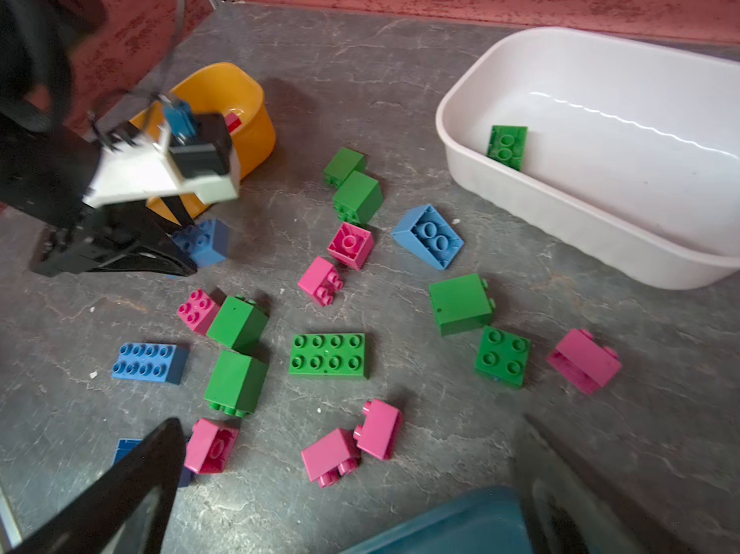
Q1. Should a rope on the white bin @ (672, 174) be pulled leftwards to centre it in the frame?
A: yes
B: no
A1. A

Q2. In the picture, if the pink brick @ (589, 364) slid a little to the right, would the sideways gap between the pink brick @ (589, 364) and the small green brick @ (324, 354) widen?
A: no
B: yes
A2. B

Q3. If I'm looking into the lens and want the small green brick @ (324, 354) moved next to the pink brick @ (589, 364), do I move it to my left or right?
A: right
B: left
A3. B

